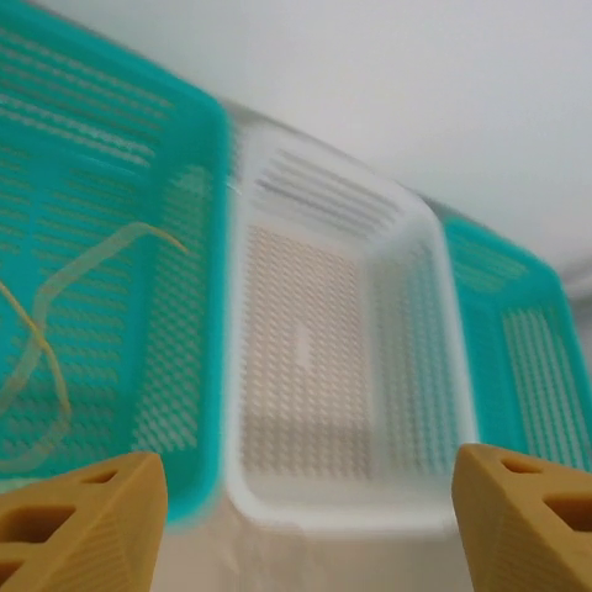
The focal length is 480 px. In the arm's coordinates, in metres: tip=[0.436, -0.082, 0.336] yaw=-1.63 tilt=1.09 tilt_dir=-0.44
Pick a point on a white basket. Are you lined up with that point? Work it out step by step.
White basket: pixel (350, 418)
Where the gripper would land if it went straight down: (29, 531)
Offset right in the image ≈ 0.279 m
Offset up in the image ≈ 0.119 m
Image right, in the arm's axes = (cos(yaw), sin(yaw)) = (cos(-1.63), sin(-1.63)) = (-0.059, -0.998)
Image up, in the arm's axes = (-sin(yaw), cos(yaw)) = (0.998, -0.059)
Move = offset right · image right + offset up · image up = 0.279 · (-0.059, -0.998) + 0.119 · (0.998, -0.059) = (0.102, -0.285) m
Goal = tip + move = (0.436, -0.082) + (0.102, -0.285) = (0.538, -0.367) m
Length of the move = √(0.102² + (-0.285)²) = 0.303 m
Lined up (within 0.02 m)? 0.303 ≥ 0.02, so no
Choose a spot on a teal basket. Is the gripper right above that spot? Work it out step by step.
Teal basket: pixel (52, 138)
Where the gripper would land if it went straight down: (29, 531)
Offset right in the image ≈ -0.065 m (measured parallel to the ground, though from here the point appears right of the landing spot)
Offset up in the image ≈ 0.313 m
Image right, in the arm's axes = (cos(yaw), sin(yaw)) = (cos(-1.63), sin(-1.63)) = (-0.059, -0.998)
Image up, in the arm's axes = (-sin(yaw), cos(yaw)) = (0.998, -0.059)
Move = offset right · image right + offset up · image up = -0.065 · (-0.059, -0.998) + 0.313 · (0.998, -0.059) = (0.316, 0.046) m
Goal = tip + move = (0.436, -0.082) + (0.316, 0.046) = (0.752, -0.036) m
Length of the move = √(0.316² + 0.046²) = 0.319 m
Lined up (within 0.02 m)? 0.319 ≥ 0.02, so no
